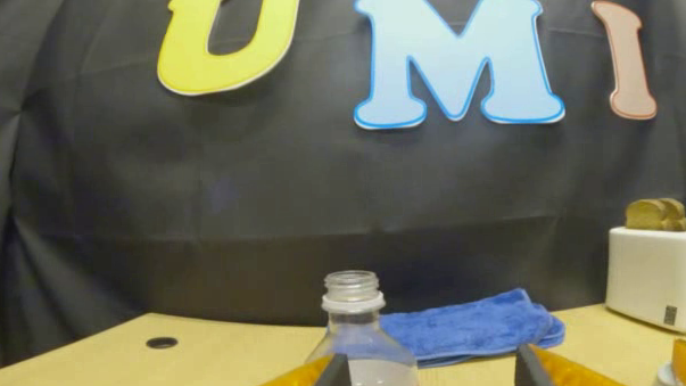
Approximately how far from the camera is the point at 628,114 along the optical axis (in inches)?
20.00

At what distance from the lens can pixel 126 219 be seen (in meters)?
0.677

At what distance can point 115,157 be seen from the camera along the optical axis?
2.253ft

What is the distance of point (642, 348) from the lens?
0.987ft

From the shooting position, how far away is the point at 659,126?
49.6cm

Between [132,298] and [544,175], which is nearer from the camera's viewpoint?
[544,175]

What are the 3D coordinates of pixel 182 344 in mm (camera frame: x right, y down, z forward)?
(-270, 266, 498)

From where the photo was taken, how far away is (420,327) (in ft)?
1.584

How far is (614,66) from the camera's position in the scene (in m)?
0.514

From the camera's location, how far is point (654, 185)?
49.8cm

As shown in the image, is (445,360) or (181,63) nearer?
(445,360)

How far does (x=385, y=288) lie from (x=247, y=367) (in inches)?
10.54

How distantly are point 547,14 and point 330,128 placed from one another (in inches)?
19.19

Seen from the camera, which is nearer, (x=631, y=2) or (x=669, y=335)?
(x=669, y=335)

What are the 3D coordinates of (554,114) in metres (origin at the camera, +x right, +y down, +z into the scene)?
(0.355, -0.157, 0.532)

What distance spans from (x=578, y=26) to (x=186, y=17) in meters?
0.824

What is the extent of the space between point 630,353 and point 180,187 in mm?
782

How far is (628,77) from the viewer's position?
0.509m

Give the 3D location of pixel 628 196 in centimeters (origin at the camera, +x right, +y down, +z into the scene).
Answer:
(51.0, 0.6, 50.9)

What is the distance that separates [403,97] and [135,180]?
56.2 centimetres

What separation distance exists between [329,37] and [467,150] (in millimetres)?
341
